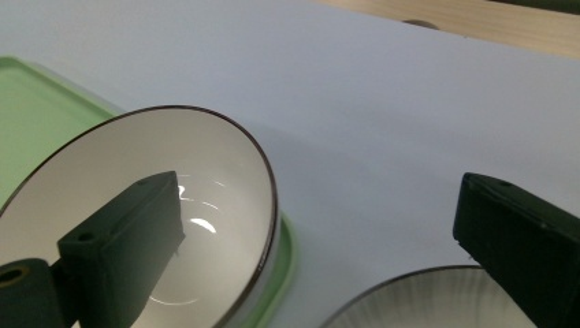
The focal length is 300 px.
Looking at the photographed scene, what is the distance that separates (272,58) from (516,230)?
9.19 inches

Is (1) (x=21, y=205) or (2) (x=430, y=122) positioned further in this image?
(2) (x=430, y=122)

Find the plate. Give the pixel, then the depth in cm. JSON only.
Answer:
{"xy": [411, 301], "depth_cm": 12.5}

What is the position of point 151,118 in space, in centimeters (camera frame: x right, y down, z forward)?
(-6.9, -2.3, 14.8)

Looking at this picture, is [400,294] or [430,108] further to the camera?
[430,108]

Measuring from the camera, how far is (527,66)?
0.739 feet

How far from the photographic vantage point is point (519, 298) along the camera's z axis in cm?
7.2

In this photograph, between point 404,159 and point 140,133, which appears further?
point 404,159

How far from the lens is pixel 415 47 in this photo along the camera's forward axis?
9.91 inches

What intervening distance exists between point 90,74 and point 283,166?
22.3 centimetres

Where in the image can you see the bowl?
[219,170]

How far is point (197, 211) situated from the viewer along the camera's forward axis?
0.179 meters

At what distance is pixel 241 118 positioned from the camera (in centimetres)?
22.8

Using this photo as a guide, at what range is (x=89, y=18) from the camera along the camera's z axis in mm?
347

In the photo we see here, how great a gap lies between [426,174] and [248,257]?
11.7 centimetres

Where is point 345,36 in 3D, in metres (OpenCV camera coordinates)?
(0.051, -0.117, 0.271)

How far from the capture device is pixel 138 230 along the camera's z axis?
0.069m

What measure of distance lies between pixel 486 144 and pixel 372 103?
79mm

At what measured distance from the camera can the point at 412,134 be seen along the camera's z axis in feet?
0.658
